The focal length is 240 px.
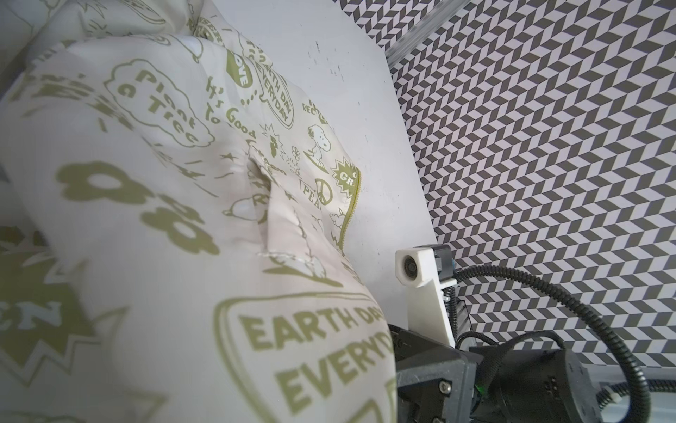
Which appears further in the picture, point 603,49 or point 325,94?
point 603,49

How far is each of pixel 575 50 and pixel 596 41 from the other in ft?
0.105

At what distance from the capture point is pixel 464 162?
0.639 meters

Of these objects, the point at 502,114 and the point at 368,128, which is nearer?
the point at 368,128

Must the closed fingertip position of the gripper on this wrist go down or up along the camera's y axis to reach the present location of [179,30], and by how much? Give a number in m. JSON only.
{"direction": "up", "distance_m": 0.215}

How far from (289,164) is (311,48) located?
302 millimetres

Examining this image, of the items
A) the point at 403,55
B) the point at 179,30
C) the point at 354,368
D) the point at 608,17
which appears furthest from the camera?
the point at 403,55

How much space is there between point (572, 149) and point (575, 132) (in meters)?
0.034

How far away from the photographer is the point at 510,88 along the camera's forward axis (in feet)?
1.849

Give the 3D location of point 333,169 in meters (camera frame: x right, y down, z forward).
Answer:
(-0.034, -0.070, 0.298)

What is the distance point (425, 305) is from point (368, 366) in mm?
157

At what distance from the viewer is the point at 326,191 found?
11.20 inches

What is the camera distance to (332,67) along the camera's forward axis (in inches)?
17.96

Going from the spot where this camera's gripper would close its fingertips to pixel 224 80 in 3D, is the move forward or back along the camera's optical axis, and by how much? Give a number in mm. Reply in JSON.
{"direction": "forward", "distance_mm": 89}

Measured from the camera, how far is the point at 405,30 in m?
0.646

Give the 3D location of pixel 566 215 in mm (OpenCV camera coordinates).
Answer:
(454, -31, 527)

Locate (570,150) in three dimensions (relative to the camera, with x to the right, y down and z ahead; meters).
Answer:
(0.452, -0.162, 0.513)

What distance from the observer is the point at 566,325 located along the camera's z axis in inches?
21.49

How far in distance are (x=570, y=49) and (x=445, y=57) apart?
26.4 cm

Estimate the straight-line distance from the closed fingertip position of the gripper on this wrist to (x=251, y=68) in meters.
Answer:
0.242

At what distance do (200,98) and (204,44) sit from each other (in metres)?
0.045

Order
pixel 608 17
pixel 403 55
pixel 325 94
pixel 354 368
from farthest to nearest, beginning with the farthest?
pixel 403 55, pixel 608 17, pixel 325 94, pixel 354 368

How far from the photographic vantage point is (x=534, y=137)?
0.546 meters

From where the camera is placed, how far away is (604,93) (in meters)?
0.475

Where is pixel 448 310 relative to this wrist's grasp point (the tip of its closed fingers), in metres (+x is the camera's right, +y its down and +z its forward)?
(0.077, 0.016, 0.116)

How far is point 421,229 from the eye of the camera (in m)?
0.580
